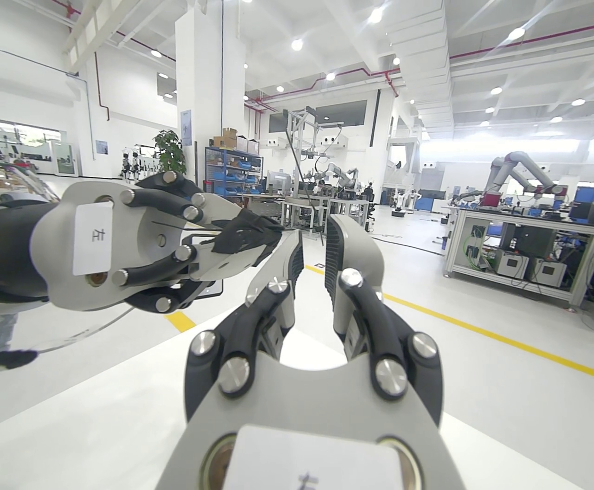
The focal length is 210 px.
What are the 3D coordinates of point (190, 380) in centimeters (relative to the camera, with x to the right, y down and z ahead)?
(-3.6, 4.3, 5.9)

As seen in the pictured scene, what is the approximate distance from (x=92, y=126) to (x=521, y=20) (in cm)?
974.8

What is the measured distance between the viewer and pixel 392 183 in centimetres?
675.6

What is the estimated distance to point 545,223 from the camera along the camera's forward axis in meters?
2.281

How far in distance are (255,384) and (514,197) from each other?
4372mm

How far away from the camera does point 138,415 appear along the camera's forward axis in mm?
319

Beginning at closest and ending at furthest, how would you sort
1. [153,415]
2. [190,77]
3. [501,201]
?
[153,415] → [501,201] → [190,77]

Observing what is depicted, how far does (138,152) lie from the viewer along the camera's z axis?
582.5 cm

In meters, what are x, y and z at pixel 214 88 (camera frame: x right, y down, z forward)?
(-2.294, -3.196, 4.698)

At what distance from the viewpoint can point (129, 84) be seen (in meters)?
5.681

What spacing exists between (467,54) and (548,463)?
20.825 ft

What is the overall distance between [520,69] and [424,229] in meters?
3.858

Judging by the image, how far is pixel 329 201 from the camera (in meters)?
4.147

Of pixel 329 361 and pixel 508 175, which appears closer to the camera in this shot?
pixel 329 361

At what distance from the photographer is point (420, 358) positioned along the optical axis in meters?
0.061

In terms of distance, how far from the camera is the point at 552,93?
4.575m

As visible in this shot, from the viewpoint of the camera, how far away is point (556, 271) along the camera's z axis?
89.41 inches

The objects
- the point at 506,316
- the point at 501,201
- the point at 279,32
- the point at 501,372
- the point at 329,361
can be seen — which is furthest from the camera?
the point at 279,32

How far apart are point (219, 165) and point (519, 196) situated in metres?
5.757

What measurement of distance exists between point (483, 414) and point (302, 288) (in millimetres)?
1495

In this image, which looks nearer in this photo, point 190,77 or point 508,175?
point 508,175

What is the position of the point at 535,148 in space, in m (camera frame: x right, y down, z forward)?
(5.621, -2.070, 5.275)

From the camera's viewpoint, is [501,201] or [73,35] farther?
[73,35]
